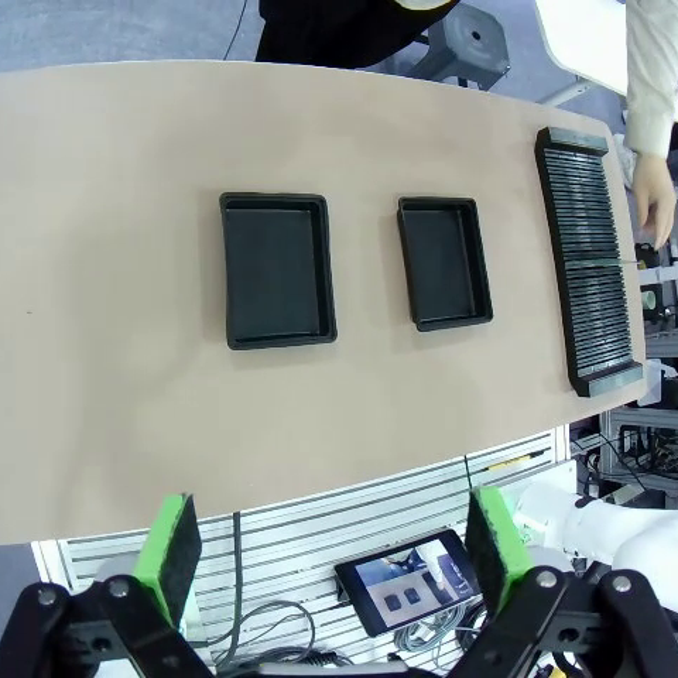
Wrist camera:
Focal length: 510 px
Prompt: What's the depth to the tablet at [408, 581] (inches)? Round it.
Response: 31in

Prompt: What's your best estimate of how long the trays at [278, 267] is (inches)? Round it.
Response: 8in

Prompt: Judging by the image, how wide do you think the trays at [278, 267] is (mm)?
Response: 130mm

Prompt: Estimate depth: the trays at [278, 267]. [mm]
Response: 642mm

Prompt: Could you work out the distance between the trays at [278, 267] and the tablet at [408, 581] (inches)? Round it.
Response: 22in

